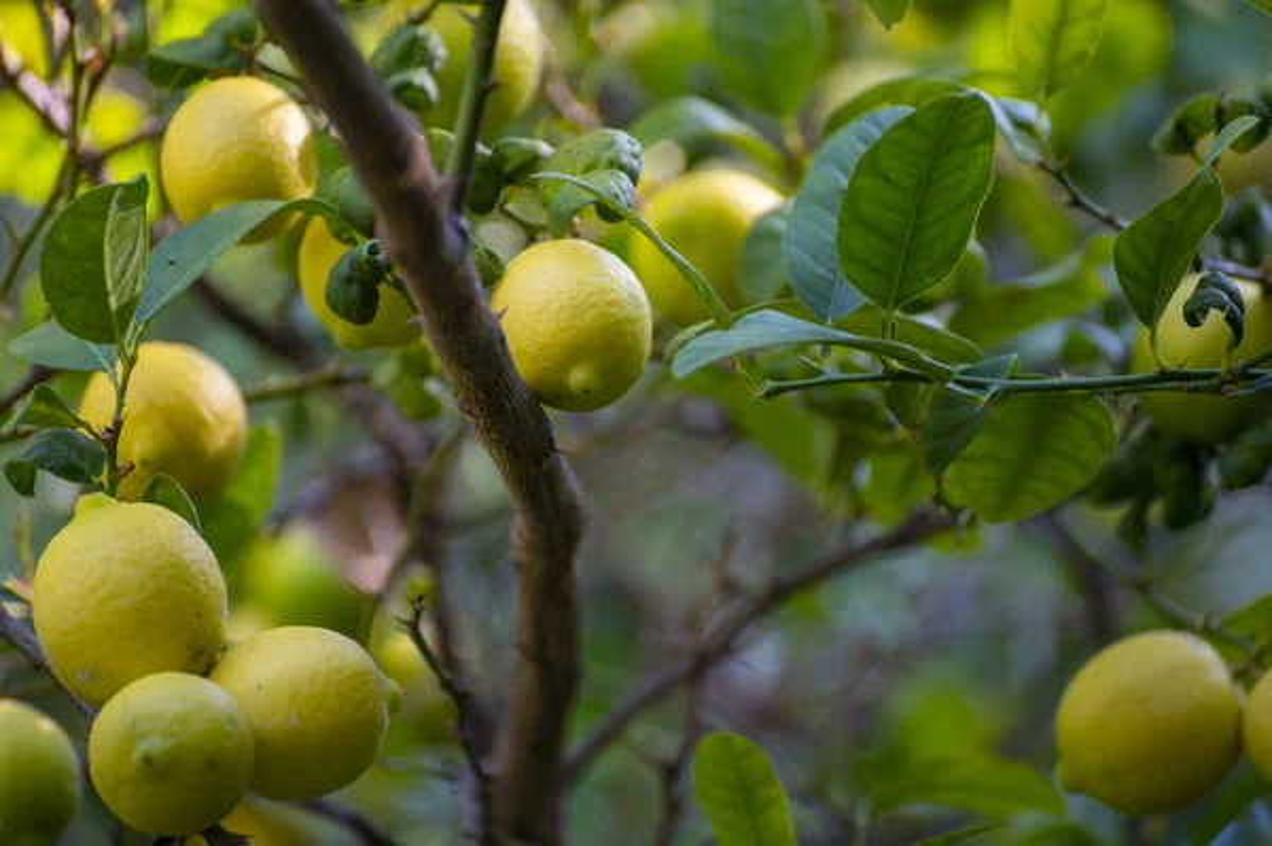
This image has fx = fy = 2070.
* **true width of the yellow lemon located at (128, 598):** 0.06 metres.
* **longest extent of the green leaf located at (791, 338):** 0.08 metres.
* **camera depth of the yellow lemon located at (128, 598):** 0.67 metres.
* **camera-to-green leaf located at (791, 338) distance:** 0.66 metres.
